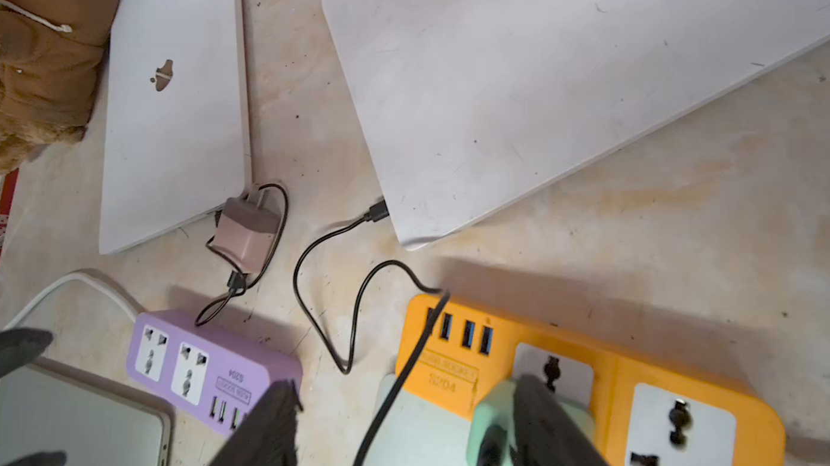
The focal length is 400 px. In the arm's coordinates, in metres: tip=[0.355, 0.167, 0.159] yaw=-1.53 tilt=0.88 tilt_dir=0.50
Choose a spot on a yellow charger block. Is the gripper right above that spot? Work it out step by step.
Yellow charger block: pixel (464, 363)
Going straight down, the gripper lands at: (515, 368)
Error right in the image ≈ -0.026 m
Error up in the image ≈ 0.001 m
Image right, in the arm's axes = (cos(yaw), sin(yaw)) = (cos(-1.53), sin(-1.53)) = (0.041, -0.999)
Image up, in the arm's axes = (-sin(yaw), cos(yaw)) = (0.999, 0.041)
Move = error right × image right + error up × image up = -0.026 × (0.041, -0.999) + 0.001 × (0.999, 0.041) = (0.000, 0.026) m
Target = tip + move = (0.355, 0.167) + (0.000, 0.026) = (0.355, 0.193) m
Distance to move = √(0.000² + 0.026²) = 0.026 m
Lined up (within 0.02 m)? 0.026 ≥ 0.02, so no
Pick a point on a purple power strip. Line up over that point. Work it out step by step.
Purple power strip: pixel (205, 368)
Going straight down, the gripper lands at: (515, 368)
Error right in the image ≈ -0.220 m
Error up in the image ≈ -0.013 m
Image right, in the arm's axes = (cos(yaw), sin(yaw)) = (cos(-1.53), sin(-1.53)) = (0.041, -0.999)
Image up, in the arm's axes = (-sin(yaw), cos(yaw)) = (0.999, 0.041)
Move = error right × image right + error up × image up = -0.220 × (0.041, -0.999) + (-0.013) × (0.999, 0.041) = (-0.022, 0.219) m
Target = tip + move = (0.355, 0.167) + (-0.022, 0.219) = (0.333, 0.386) m
Distance to move = √((-0.022)² + 0.219²) = 0.220 m
Already lined up (within 0.02 m)? 0.220 ≥ 0.02, so no
